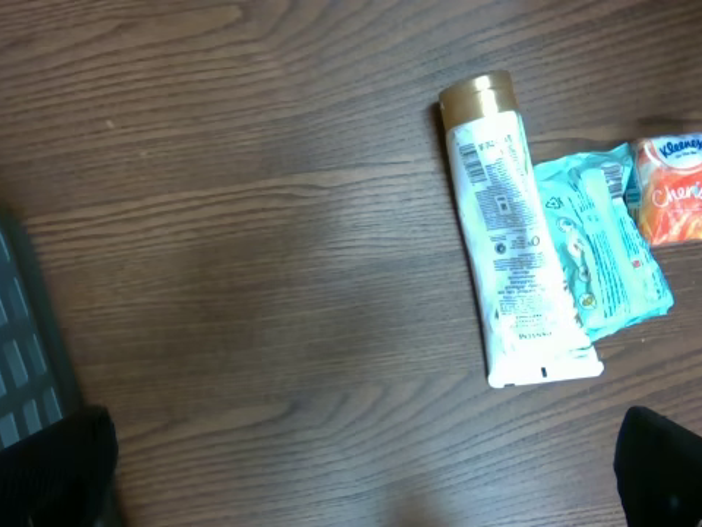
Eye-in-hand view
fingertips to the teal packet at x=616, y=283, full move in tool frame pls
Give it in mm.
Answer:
175 mm right, 79 mm down and 211 mm forward.
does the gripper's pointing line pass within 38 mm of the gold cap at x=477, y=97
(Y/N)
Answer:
N.
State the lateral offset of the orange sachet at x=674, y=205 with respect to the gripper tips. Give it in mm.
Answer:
211 mm right.
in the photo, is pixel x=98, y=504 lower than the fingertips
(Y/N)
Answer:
Y.
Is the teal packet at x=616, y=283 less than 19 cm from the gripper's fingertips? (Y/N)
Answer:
N.
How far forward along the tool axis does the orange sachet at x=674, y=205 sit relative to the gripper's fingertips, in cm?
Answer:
22.8 cm.
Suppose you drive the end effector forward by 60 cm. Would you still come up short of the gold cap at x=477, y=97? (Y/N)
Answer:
N.
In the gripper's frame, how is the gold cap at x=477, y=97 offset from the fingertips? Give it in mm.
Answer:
75 mm right, 36 mm up and 240 mm forward.
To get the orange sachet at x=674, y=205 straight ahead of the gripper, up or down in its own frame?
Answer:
Down.
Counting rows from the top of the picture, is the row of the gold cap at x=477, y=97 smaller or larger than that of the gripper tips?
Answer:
Smaller.
